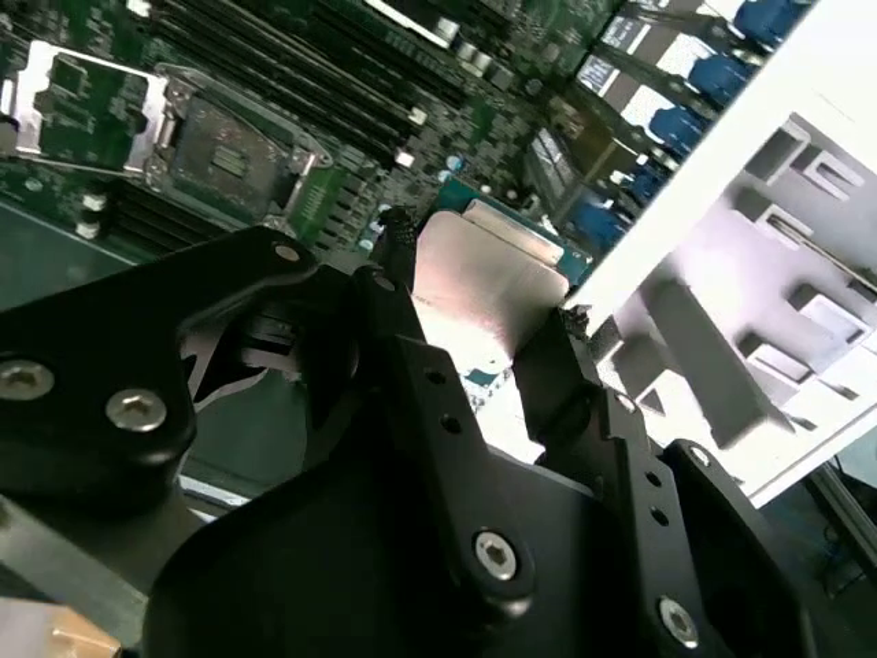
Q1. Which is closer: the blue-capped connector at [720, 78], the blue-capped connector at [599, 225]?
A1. blue-capped connector at [720, 78]

